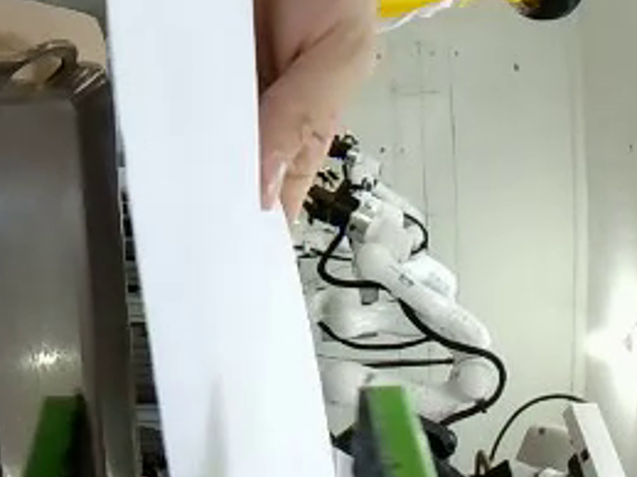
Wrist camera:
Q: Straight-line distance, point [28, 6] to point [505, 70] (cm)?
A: 491 cm.
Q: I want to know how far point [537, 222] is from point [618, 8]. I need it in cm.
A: 143 cm.
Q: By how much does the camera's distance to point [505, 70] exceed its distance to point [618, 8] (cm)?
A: 77 cm.
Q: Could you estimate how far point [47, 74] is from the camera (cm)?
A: 60 cm.
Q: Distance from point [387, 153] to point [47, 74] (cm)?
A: 482 cm.
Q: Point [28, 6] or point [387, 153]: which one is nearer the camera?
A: Point [28, 6].
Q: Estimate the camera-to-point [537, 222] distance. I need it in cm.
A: 534 cm.
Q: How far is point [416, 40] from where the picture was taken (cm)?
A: 527 cm.
